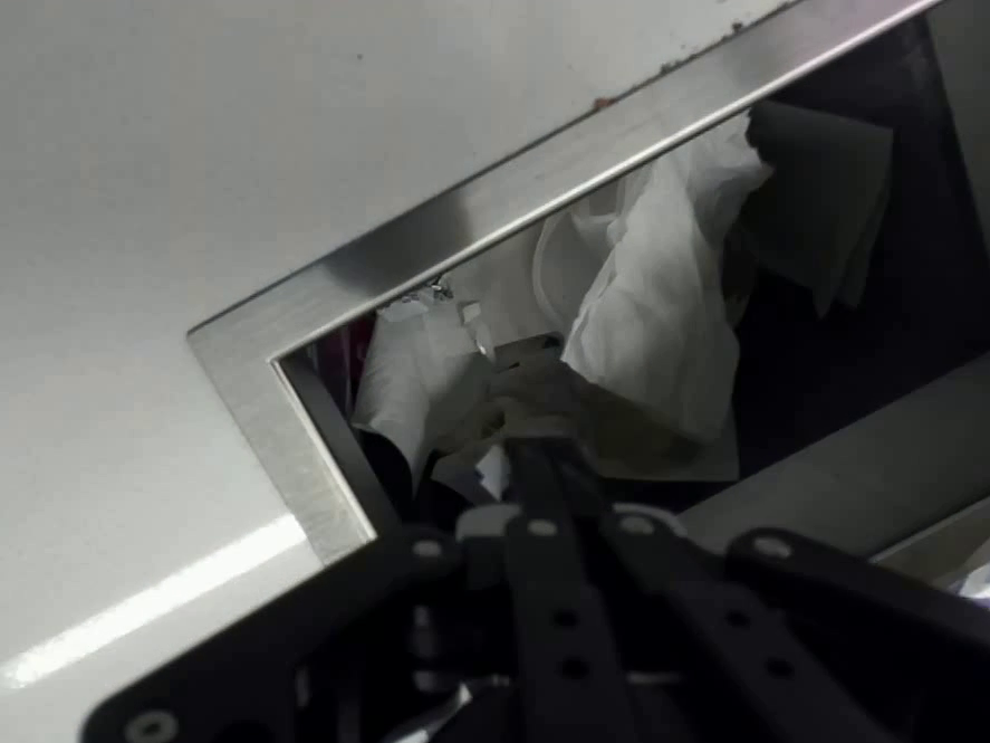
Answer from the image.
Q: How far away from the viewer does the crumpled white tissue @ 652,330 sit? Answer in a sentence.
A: The camera is 41.1 cm from the crumpled white tissue @ 652,330.
